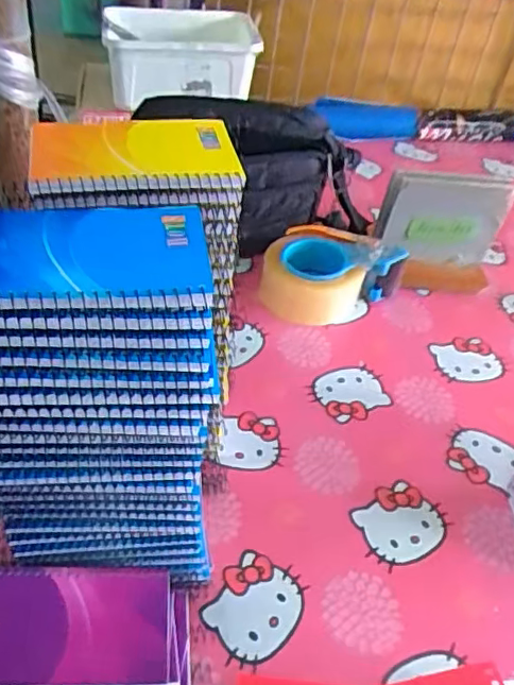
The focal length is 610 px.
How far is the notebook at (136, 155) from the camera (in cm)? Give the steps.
Endpoints: (30, 158), (236, 154)
True span ≈ 13.6 cm
Span in pixels = √((236 - 30)² + (158 - 154)²) = 206 px
Distance = focal length × true span / span in pixels = 610 × 13.6 / 206 = 40.3 cm
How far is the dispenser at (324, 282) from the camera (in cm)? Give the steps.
Endpoints: (260, 276), (399, 276)
True span ≈ 17.0 cm
Span in pixels = 399 - 260 = 139 px
Distance = focal length × true span / span in pixels = 610 × 17.0 / 139 = 74.6 cm
